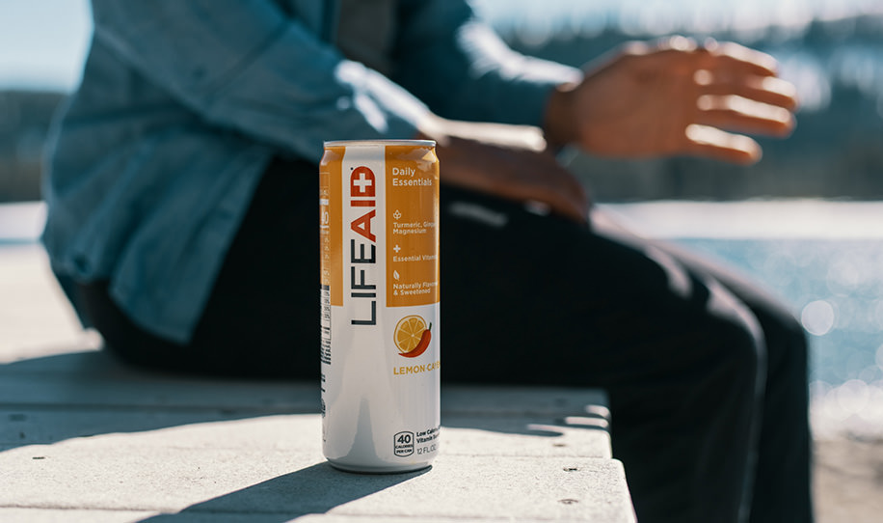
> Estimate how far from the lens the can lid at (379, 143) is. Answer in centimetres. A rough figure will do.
Roughly 61 centimetres.
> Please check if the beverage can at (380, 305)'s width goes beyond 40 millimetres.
Yes.
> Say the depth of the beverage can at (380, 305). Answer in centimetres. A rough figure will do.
That's 61 centimetres.
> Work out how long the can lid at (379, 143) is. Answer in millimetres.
Maybe 52 millimetres.
